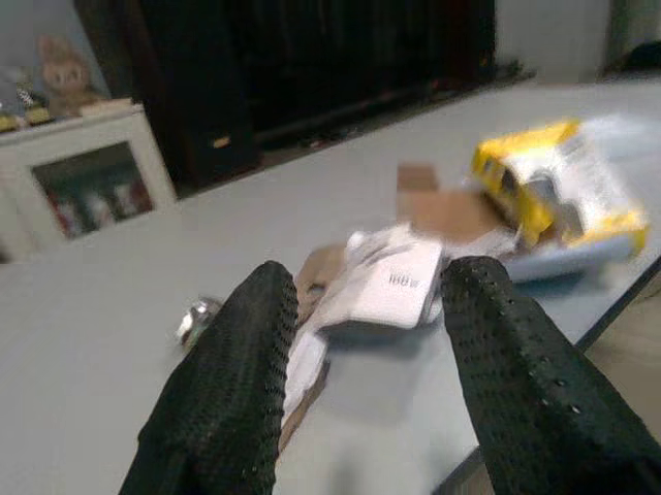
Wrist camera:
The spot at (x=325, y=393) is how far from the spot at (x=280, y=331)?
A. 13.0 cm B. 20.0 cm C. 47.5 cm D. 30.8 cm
B.
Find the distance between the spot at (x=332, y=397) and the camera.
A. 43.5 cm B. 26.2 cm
B.
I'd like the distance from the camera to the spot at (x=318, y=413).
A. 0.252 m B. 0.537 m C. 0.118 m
A.
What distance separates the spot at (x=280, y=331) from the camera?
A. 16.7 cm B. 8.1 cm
B.
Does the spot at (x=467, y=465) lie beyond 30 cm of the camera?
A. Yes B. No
B.
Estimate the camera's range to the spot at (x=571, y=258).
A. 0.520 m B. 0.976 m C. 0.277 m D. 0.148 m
C.
